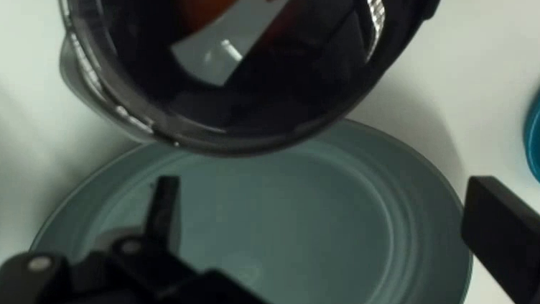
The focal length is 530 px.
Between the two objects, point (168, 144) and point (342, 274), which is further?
point (342, 274)

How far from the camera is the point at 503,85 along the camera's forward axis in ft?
1.005

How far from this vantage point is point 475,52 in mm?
291

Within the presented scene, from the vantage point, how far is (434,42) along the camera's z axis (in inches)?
11.13

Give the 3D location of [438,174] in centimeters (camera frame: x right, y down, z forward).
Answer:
(8.5, 1.1, 28.1)

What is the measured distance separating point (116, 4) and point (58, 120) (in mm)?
127

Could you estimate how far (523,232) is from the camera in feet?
0.445

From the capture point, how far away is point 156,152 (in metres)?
0.274

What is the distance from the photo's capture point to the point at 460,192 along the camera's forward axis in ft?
1.117

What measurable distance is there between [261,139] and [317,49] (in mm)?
35

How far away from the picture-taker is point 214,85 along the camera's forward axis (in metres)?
0.172

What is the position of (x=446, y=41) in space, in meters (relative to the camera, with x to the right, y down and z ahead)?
(0.091, -0.058, 0.284)

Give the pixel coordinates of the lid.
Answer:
(230, 8)

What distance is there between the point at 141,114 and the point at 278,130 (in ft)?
0.155

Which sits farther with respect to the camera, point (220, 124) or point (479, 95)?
point (479, 95)

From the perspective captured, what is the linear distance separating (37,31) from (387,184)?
20.1cm

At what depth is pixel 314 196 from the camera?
0.315 m

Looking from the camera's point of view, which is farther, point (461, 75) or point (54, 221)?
point (461, 75)
